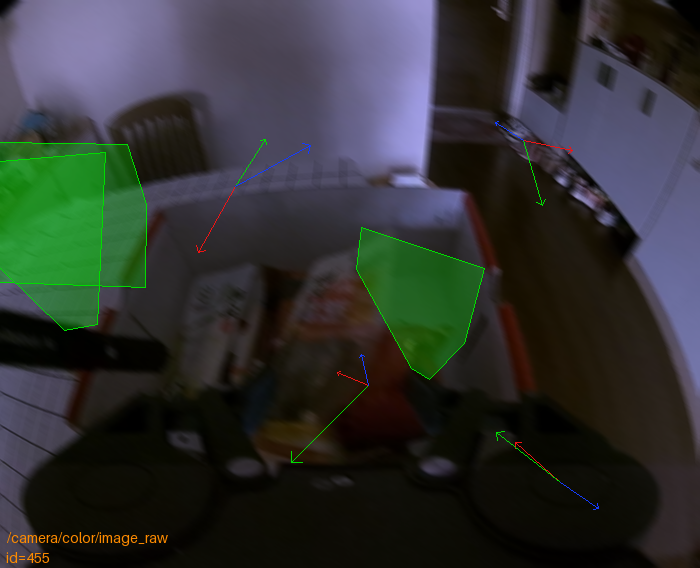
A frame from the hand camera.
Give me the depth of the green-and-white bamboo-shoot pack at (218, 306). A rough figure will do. roughly 11 inches
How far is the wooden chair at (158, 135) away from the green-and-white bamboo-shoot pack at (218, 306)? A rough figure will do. roughly 42 inches
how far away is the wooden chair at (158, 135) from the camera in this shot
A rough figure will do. roughly 38 inches
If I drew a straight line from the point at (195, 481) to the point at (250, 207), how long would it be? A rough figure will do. roughly 10 inches
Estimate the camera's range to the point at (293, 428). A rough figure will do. roughly 7 inches
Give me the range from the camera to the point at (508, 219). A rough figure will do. roughly 59 inches
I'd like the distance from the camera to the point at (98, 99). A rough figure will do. roughly 31 inches
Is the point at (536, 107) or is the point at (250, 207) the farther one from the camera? the point at (536, 107)
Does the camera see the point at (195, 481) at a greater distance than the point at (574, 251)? no
